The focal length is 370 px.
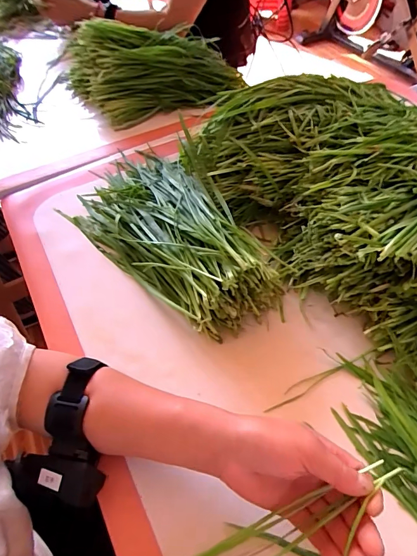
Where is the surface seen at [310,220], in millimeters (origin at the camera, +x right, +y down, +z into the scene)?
(115, -64, 418)

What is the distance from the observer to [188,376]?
0.402 m

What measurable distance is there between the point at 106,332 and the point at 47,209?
0.233 metres

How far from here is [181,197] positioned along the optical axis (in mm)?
467

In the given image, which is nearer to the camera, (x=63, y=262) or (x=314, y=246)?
(x=314, y=246)

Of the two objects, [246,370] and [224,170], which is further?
[224,170]

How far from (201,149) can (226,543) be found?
0.443m

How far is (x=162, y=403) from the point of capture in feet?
1.052

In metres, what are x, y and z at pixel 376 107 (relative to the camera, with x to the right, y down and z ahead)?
(0.236, -0.239, 0.522)

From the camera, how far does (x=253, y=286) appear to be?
401mm

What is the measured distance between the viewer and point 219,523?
321mm

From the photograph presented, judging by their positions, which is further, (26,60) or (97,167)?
(26,60)

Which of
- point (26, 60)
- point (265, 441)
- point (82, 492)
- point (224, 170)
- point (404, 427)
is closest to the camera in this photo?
point (265, 441)

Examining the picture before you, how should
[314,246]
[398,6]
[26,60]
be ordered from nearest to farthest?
1. [314,246]
2. [26,60]
3. [398,6]

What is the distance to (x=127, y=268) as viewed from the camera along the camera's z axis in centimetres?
48.4

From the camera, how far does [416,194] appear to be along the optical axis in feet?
1.365

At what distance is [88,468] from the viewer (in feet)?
1.020

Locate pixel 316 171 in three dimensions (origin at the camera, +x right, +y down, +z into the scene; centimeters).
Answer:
(13.3, -13.0, 45.7)

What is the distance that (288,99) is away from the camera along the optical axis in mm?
502

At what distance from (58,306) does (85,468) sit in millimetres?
239

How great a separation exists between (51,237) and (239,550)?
0.431m

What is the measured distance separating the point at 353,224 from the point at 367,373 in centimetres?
15.8

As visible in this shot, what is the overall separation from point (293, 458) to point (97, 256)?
346 millimetres
